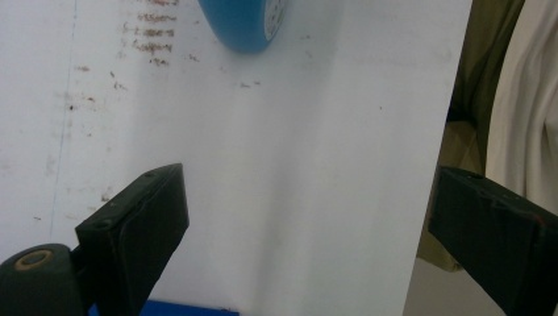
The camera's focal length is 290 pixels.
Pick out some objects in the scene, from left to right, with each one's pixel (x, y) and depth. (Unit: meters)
1. blue bottle: [241, 25]; 0.162 m
2. beige cloth: [458, 145]; 0.336 m
3. beige cloth: [523, 138]; 0.283 m

